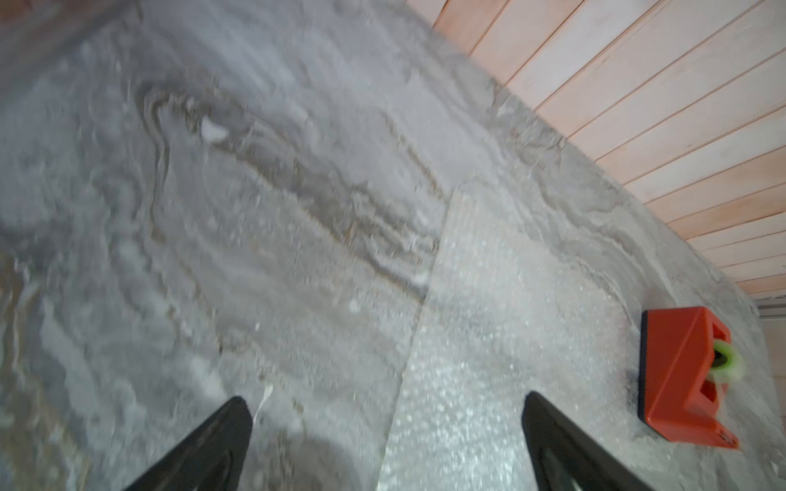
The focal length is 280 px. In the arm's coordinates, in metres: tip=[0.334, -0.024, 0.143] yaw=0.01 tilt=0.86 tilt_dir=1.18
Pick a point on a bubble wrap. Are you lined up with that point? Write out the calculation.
Bubble wrap: at (520, 328)
Going straight down, the gripper lands at: (315, 373)
Offset right in the image ≈ 0.217 m
Offset up in the image ≈ 0.034 m
Image right, in the arm's axes = (cos(yaw), sin(yaw)) = (cos(0.01), sin(0.01)) = (1.000, 0.010)
Image up, in the arm's axes = (-sin(yaw), cos(yaw)) = (-0.010, 1.000)
Move = offset right × image right + offset up × image up = 0.217 × (1.000, 0.010) + 0.034 × (-0.010, 1.000) = (0.217, 0.036) m
Target = tip + move = (0.334, -0.024) + (0.217, 0.036) = (0.551, 0.012) m
Distance to move = √(0.217² + 0.036²) = 0.220 m
Lined up (within 0.02 m)? 0.220 ≥ 0.02, so no
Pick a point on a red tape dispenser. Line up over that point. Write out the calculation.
Red tape dispenser: at (692, 363)
Going straight down, the gripper lands at: (315, 373)
Offset right in the image ≈ 0.428 m
Offset up in the image ≈ -0.003 m
Image right, in the arm's axes = (cos(yaw), sin(yaw)) = (cos(0.01), sin(0.01)) = (1.000, 0.010)
Image up, in the arm's axes = (-sin(yaw), cos(yaw)) = (-0.010, 1.000)
Move = offset right × image right + offset up × image up = 0.428 × (1.000, 0.010) + (-0.003) × (-0.010, 1.000) = (0.428, 0.001) m
Target = tip + move = (0.334, -0.024) + (0.428, 0.001) = (0.762, -0.023) m
Distance to move = √(0.428² + 0.001²) = 0.428 m
Already lined up (within 0.02 m)? 0.428 ≥ 0.02, so no
